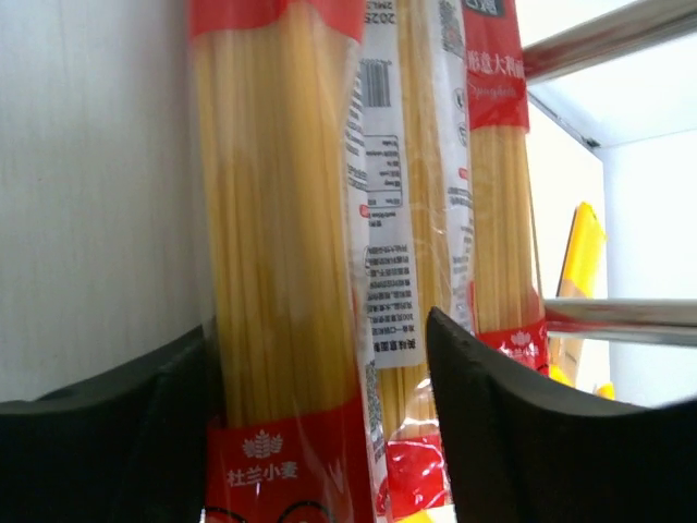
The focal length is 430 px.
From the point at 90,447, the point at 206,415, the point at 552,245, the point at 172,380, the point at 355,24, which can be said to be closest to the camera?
the point at 90,447

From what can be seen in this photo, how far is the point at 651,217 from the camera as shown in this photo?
2.412 ft

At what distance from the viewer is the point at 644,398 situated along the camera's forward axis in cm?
73.2

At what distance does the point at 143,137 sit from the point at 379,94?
9.2 centimetres

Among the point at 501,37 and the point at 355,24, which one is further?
the point at 501,37

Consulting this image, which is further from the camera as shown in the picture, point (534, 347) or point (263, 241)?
point (534, 347)

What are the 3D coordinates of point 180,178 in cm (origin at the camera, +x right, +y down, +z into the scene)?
(-5.6, -2.9, 14.1)

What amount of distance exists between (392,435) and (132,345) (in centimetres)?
9.9

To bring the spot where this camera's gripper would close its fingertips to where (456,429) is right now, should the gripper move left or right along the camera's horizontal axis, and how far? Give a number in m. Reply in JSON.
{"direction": "right", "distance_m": 0.032}

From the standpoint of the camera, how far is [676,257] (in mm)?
708

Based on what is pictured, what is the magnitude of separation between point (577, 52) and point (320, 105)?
0.650 ft

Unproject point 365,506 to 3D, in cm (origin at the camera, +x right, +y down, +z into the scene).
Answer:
(0.4, 6.3, 11.0)

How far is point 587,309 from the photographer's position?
0.246 m

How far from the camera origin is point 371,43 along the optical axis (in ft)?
0.571

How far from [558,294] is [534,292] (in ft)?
1.229

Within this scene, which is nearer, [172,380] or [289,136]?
[172,380]

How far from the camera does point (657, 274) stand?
726mm

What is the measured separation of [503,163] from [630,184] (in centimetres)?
67.4

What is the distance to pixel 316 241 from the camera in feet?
0.393

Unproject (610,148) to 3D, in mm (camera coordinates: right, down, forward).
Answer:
(483, -215, 781)

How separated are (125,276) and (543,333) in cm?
20.9

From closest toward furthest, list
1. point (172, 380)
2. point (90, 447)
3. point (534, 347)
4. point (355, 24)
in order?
point (90, 447) < point (172, 380) < point (355, 24) < point (534, 347)

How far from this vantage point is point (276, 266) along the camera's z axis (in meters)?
0.118

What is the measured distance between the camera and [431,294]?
0.565 ft

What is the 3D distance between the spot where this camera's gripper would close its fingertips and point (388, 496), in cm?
7.1

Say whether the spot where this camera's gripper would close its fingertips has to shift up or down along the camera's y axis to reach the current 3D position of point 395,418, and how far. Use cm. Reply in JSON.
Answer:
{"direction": "down", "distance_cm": 4.3}

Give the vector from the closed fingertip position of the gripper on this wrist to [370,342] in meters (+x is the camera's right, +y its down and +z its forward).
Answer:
(0.014, 0.011, 0.005)
